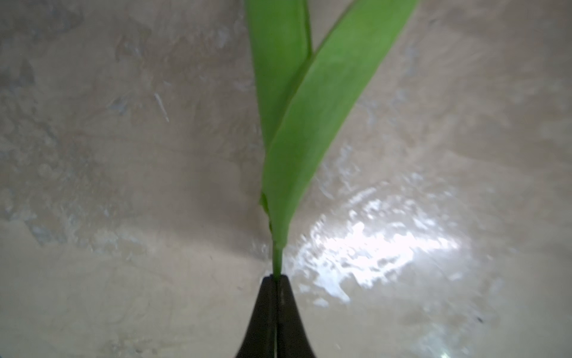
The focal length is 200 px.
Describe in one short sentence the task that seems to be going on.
A gripper seems to be picking up or holding a leafy green item by its narrow end.
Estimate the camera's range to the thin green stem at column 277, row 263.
That's 0.095 metres.
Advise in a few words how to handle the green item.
Grip gently to avoid crushing it.
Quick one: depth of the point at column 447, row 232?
Around 0.093 metres.
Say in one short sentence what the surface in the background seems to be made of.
It seems to be polished stone or a glossy stone-look tile.
